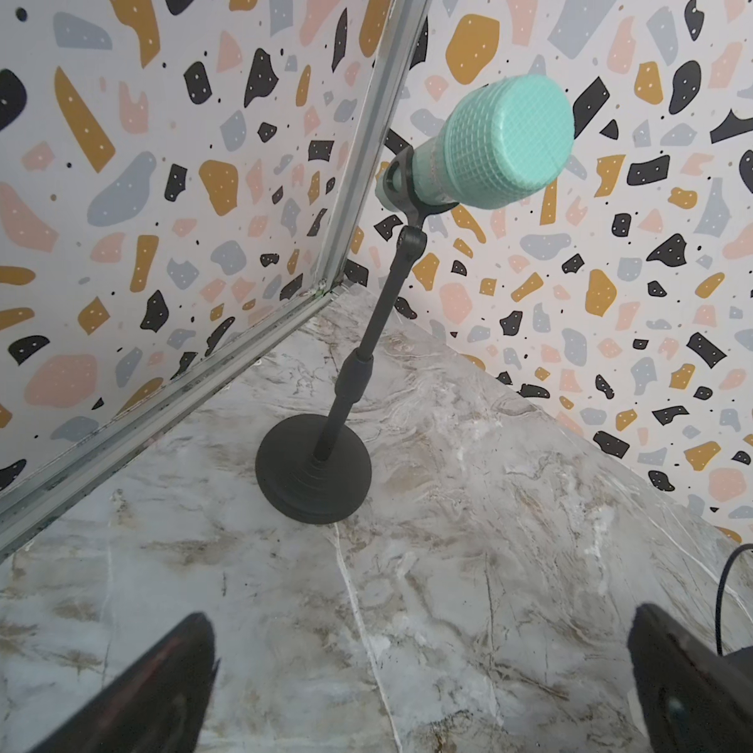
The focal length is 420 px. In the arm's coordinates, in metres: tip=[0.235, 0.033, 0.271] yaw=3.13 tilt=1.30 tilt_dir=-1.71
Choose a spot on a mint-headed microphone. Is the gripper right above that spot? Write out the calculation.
Mint-headed microphone: pixel (503, 140)
Spot straight below the gripper: below the picture
Error right in the picture: about 0.006 m
Error up in the picture: about 0.139 m
Picture right, in the arm's axes = (cos(yaw), sin(yaw)) = (cos(3.13), sin(3.13)) = (-1.000, 0.012)
Picture up, in the arm's axes = (-sin(yaw), cos(yaw)) = (-0.012, -1.000)
Move = error right * picture right + error up * picture up = 0.006 * (-1.000, 0.012) + 0.139 * (-0.012, -1.000) = (-0.008, -0.139) m
Target = tip + move = (0.235, 0.033) + (-0.008, -0.139) = (0.227, -0.106) m
Distance to move = sqrt((-0.008)^2 + (-0.139)^2) = 0.139 m
Lined up (within 0.02 m)? 0.139 >= 0.02, so no
